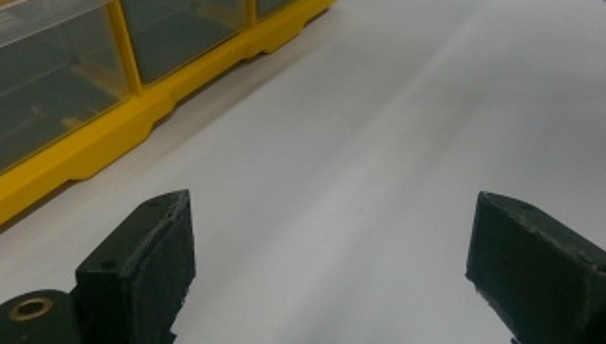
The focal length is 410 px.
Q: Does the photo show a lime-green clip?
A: Nope
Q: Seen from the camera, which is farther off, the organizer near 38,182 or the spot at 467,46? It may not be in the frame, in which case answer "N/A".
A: spot at 467,46
